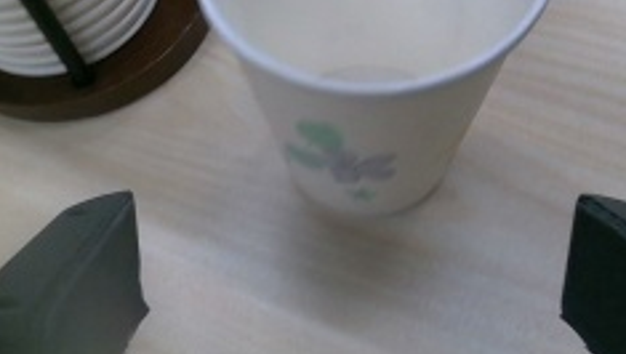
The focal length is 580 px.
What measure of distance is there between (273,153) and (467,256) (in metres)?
0.068

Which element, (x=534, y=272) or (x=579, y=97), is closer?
(x=534, y=272)

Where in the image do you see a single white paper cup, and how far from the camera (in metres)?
(374, 30), 0.181 metres

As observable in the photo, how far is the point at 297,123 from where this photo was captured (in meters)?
0.129

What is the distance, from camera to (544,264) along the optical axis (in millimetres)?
165

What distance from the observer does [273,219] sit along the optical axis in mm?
177

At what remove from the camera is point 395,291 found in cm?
16.5

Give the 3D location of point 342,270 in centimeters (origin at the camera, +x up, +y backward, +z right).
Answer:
(-2.7, -16.9, 0.8)

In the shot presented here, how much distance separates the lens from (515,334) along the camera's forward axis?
0.157 meters

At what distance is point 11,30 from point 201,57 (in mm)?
61

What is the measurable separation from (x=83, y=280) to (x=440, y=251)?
11.6 cm

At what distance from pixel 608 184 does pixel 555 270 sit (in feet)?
0.107

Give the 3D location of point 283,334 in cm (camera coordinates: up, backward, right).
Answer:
(-4.4, -16.2, -0.8)

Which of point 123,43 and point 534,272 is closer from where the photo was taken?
point 534,272

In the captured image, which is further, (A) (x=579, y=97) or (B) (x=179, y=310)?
(A) (x=579, y=97)

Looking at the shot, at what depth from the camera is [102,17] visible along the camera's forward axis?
18.4 cm

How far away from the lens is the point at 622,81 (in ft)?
0.622

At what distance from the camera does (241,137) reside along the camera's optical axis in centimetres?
19.1
